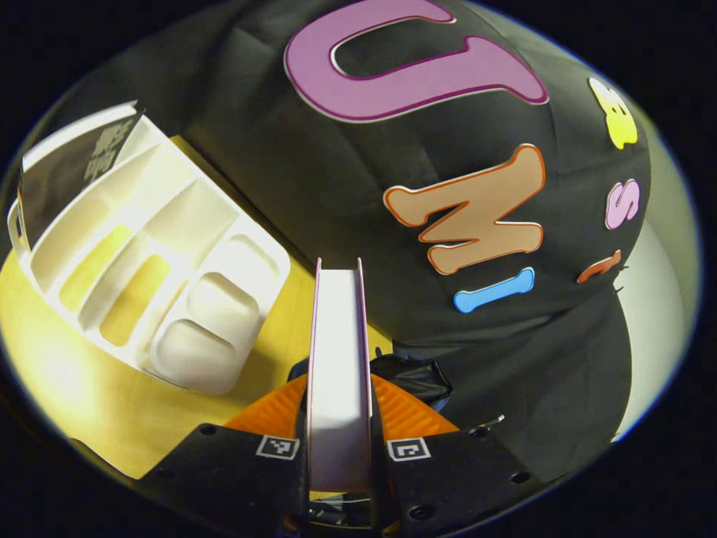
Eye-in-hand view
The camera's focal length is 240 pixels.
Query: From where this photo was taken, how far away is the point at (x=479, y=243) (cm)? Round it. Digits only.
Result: 49
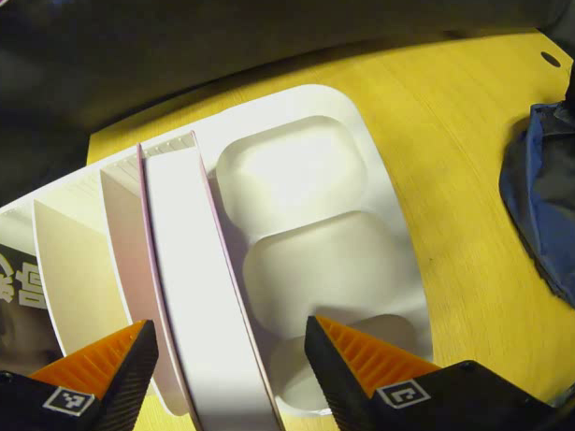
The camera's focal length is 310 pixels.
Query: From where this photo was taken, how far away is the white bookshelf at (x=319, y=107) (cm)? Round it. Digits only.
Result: 20
